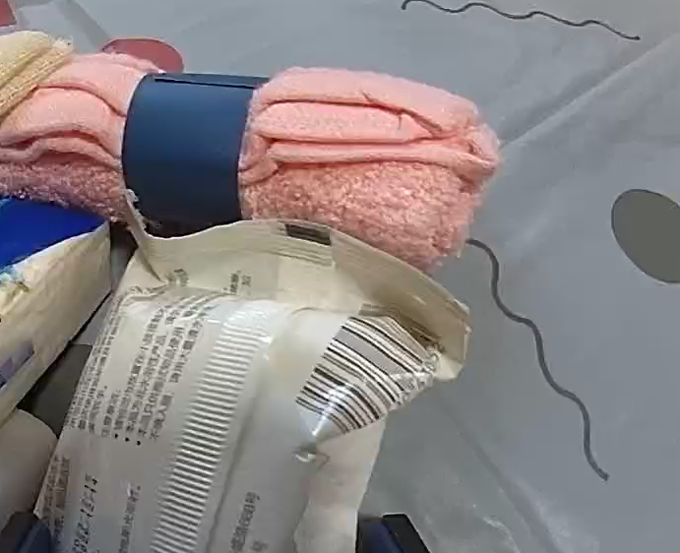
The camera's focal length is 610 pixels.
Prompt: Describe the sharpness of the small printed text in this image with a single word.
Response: Blurry

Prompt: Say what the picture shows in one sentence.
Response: A pale plastic packet with printed text and a barcode sits in front of a rolled pink towel with a dark blue band, on a grey surface decorated with wavy lines and spots.

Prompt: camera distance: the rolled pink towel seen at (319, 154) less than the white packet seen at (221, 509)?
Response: No

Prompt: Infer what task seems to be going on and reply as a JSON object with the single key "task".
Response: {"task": "picking up or handling a packet among household items on a covered table"}

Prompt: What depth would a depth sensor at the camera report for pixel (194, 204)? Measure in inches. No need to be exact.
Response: Approximately 5 inches

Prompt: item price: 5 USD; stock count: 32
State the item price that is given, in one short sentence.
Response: The item price is 5 USD.

